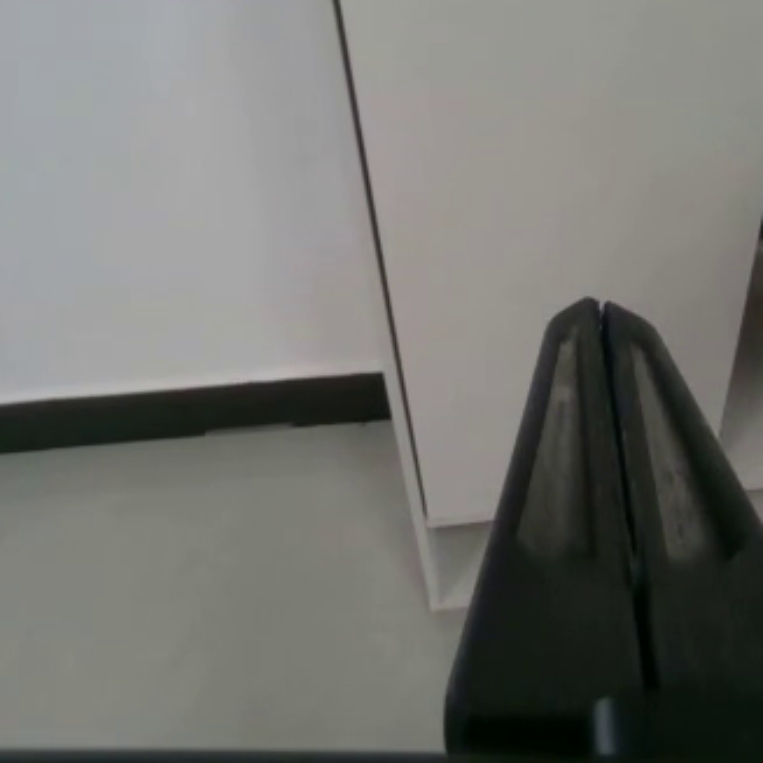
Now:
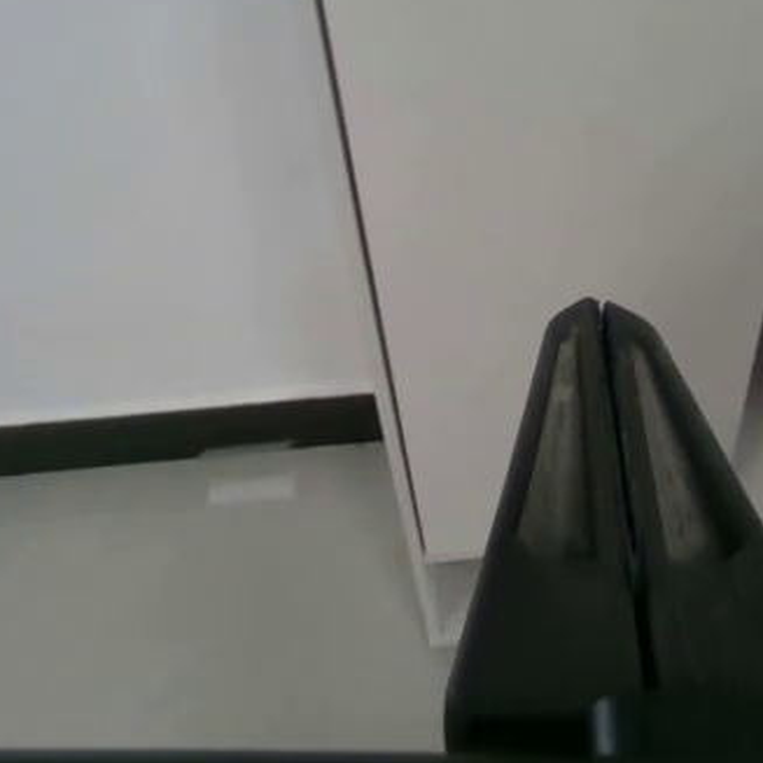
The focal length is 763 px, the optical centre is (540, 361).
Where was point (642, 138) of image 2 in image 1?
[633, 114]
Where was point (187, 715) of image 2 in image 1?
[197, 678]
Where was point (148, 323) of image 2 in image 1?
[156, 302]
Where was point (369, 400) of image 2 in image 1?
[378, 378]
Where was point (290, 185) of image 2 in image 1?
[295, 167]
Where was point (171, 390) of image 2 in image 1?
[178, 369]
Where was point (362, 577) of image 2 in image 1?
[365, 549]
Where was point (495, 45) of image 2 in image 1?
[495, 24]
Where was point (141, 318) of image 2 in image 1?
[149, 298]
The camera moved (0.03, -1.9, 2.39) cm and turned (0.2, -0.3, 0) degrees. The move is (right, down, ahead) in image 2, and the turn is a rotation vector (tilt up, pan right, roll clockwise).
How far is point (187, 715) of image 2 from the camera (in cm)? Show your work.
Match in image 1: (197, 678)
Lens distortion: small
With the camera's turn undone = (197, 678) rotated by (-0.2, 0.3, 0) degrees = (201, 680)
Disparity in y = 680 − 715 = -35 px
Pixels from centre = 680 − 361 = 319 px
Depth = (focal length × move down − pixels from centre × move ahead) ÷ disparity = (763 × (-1.9) − 319 × 2.39) ÷ (-35) = (-1449.7 − 762.41) ÷ (-35) = -2212.11 ÷ (-35) = 63.2 cm
